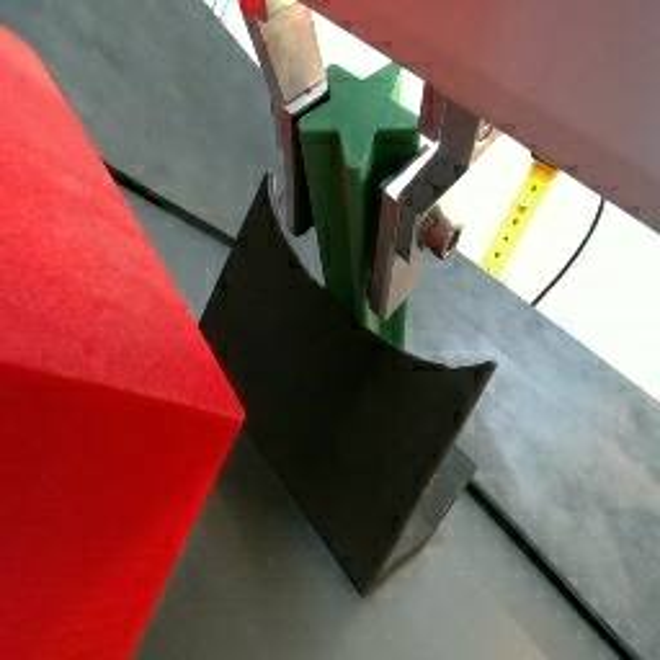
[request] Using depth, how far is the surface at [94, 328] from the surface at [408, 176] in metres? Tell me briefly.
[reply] About 0.089 meters.
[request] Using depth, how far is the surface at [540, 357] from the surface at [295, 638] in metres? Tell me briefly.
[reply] About 0.385 meters.
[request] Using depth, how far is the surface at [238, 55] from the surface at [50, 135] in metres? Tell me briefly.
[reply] About 0.467 meters.
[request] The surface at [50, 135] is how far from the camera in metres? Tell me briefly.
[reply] Roughly 0.097 meters.
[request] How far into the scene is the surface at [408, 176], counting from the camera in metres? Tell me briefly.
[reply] I'd estimate 0.112 meters.
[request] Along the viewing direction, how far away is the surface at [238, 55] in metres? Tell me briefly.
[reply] Close to 0.504 meters.
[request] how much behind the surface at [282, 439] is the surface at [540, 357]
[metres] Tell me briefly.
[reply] The surface at [540, 357] sits 0.246 meters further back.
